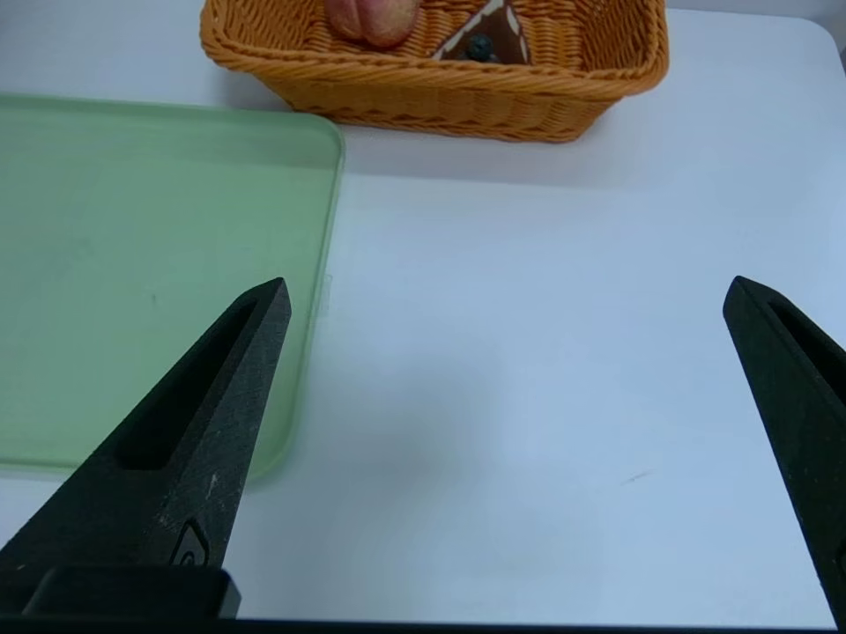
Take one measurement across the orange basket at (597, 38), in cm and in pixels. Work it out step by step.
Actual span ≈ 26.1 cm
Edges: (237, 70), (666, 70)
Span in the image = 666 − 237 = 429 px
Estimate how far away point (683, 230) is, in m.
0.41
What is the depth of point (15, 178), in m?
0.40
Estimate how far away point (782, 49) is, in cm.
49.0
